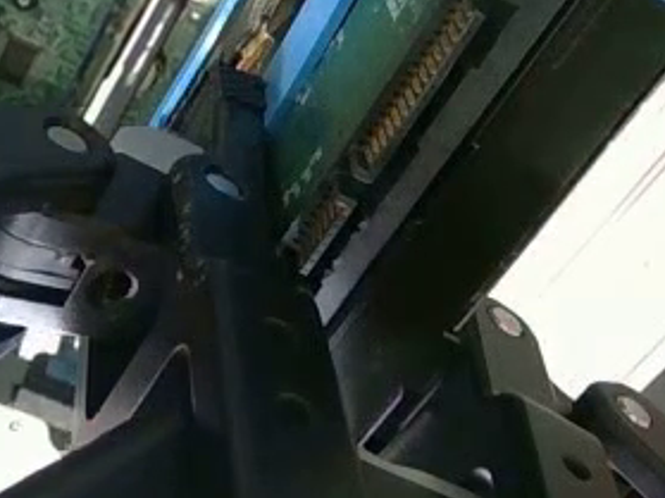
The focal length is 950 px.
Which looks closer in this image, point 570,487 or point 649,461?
point 570,487

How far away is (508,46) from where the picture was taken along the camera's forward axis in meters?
0.106

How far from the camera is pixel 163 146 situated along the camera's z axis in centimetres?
12.6

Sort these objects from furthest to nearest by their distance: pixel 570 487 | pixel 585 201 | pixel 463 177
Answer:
pixel 585 201, pixel 463 177, pixel 570 487

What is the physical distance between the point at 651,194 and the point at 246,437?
471 millimetres

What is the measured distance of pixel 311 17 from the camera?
14.8 centimetres

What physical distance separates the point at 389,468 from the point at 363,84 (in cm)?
5.1

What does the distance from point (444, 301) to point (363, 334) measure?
0.45 inches

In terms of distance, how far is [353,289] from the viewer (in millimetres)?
123

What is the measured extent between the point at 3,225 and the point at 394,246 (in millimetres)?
48

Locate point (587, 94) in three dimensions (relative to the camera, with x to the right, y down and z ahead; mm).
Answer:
(28, -17, 108)

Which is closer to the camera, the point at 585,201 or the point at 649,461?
the point at 649,461

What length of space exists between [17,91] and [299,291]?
361 mm

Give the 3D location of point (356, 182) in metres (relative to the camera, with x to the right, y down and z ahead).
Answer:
(0.003, -0.008, 0.118)

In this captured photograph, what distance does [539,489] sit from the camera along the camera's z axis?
0.298 feet

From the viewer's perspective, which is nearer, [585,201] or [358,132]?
[358,132]

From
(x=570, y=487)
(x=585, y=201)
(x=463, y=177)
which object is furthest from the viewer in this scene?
(x=585, y=201)

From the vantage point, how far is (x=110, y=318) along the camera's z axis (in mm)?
109

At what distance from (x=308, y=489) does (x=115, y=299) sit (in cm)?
4.4

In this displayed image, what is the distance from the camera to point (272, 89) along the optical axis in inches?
6.00

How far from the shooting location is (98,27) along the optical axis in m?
0.410

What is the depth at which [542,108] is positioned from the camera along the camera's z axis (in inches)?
4.30

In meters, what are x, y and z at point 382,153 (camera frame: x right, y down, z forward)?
(0.006, -0.012, 0.116)
